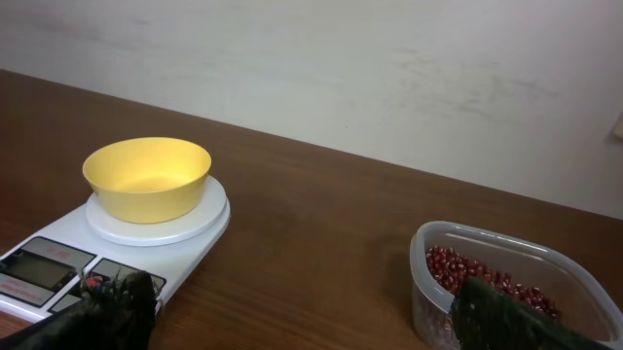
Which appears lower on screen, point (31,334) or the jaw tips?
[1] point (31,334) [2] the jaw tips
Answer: [1] point (31,334)
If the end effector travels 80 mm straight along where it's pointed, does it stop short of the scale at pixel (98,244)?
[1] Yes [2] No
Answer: [1] Yes
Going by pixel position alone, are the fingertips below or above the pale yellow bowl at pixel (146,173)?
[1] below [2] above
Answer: [1] below
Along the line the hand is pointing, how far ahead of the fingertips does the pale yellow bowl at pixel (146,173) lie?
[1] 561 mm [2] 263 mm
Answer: [2] 263 mm
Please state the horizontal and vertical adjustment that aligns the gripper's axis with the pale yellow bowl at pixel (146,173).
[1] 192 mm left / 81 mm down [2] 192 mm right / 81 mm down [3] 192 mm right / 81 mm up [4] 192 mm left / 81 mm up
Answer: [1] 192 mm left / 81 mm down
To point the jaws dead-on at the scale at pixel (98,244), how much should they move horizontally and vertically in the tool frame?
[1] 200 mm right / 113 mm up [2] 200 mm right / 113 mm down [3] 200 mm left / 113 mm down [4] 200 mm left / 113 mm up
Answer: [3] 200 mm left / 113 mm down
